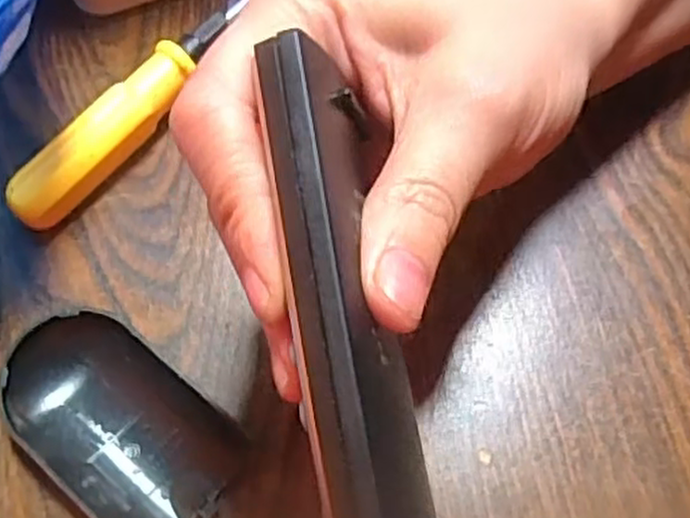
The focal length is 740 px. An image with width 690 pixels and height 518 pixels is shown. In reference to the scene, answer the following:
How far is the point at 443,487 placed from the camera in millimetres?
229

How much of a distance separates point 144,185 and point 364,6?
0.14 m

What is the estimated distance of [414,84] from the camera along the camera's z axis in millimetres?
160

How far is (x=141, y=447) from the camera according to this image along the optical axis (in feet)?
0.75

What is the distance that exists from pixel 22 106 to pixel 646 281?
0.773ft

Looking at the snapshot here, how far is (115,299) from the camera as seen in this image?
9.95 inches

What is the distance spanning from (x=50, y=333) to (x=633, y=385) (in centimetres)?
18.9

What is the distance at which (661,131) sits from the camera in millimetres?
288

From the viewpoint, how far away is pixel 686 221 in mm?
271

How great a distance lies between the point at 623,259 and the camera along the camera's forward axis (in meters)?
0.27

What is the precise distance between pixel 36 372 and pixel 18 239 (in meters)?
0.06

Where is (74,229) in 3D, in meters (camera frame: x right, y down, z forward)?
(-0.098, -0.010, 0.265)

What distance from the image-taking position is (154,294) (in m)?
0.26

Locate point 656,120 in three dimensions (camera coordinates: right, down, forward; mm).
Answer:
(111, -47, 291)

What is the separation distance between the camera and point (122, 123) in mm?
264

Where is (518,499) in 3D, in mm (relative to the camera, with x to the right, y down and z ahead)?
(53, 76, 228)

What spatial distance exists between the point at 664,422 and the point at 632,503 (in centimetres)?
2.9
